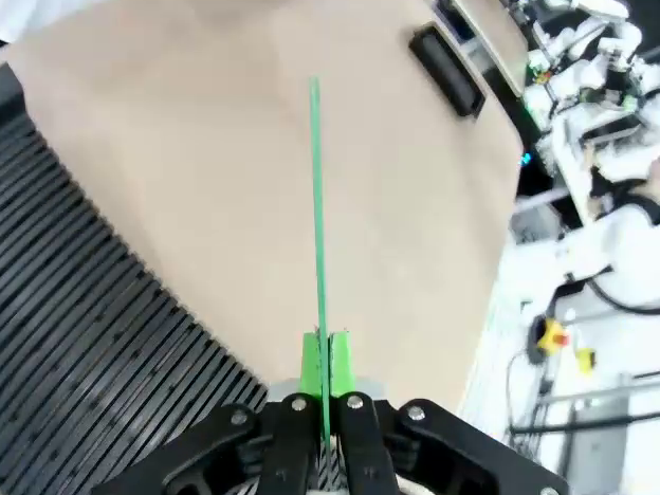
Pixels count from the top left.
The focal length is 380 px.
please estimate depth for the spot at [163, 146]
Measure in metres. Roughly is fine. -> The camera is 0.28 m from the spot at [163, 146].
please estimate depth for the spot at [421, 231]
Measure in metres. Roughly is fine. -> The camera is 0.47 m from the spot at [421, 231].
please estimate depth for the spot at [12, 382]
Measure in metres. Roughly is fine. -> The camera is 0.15 m from the spot at [12, 382].
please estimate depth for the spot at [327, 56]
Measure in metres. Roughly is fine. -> The camera is 0.45 m from the spot at [327, 56].
